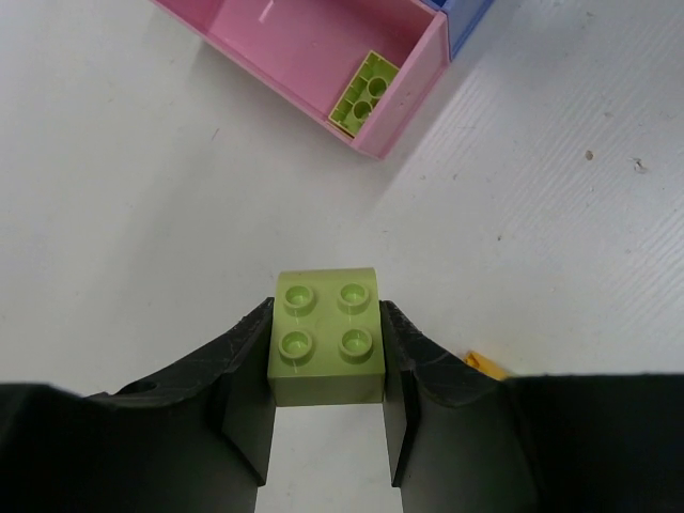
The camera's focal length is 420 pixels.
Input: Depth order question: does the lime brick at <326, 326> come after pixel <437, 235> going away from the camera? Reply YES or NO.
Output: NO
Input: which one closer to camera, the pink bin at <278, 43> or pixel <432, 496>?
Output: pixel <432, 496>
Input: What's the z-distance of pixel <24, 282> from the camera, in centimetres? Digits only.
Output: 38.4
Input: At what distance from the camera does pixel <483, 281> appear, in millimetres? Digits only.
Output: 273
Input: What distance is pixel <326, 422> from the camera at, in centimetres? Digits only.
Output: 31.9
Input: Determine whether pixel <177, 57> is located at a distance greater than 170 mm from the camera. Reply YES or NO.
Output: YES
